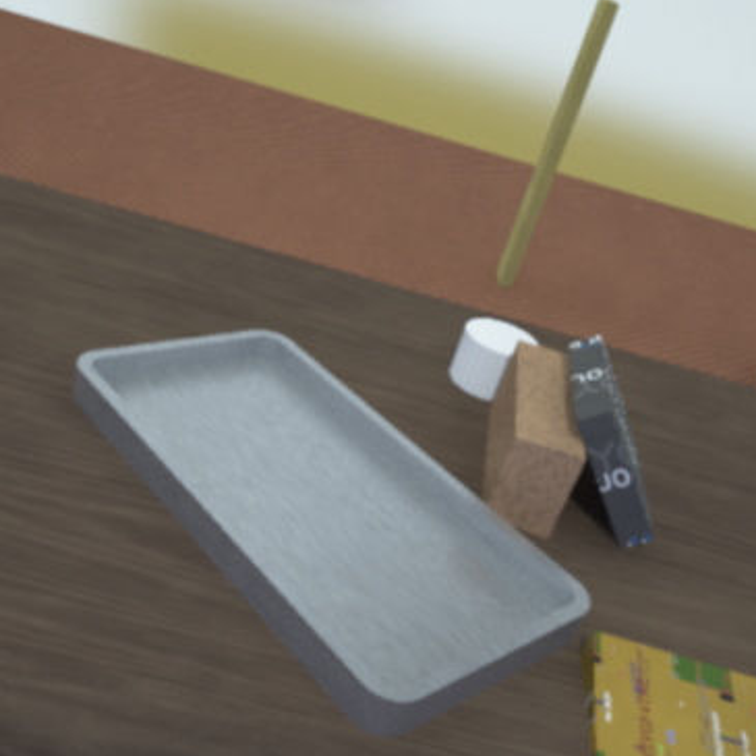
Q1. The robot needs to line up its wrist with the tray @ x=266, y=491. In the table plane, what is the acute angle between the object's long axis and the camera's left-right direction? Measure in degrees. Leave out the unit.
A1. 48

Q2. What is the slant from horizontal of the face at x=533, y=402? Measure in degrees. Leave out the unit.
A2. 0

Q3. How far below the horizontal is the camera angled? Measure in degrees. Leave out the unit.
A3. 27

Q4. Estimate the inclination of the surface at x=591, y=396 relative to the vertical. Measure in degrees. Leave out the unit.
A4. 52

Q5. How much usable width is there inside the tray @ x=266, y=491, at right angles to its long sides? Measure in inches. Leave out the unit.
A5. 4

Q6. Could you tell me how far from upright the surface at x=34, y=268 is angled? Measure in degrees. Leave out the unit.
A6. 90

